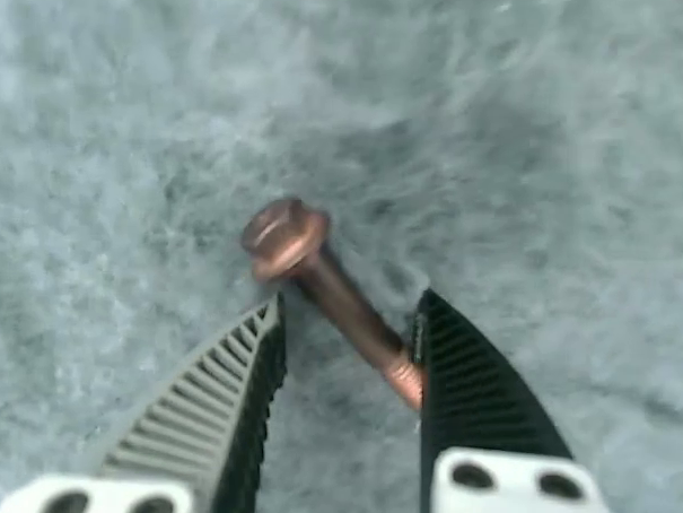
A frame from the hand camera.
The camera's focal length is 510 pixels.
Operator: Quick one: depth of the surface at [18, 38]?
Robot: 0.10 m
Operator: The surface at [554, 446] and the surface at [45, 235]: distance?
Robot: 0.10 m
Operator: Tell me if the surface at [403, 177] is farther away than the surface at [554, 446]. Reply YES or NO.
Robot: YES
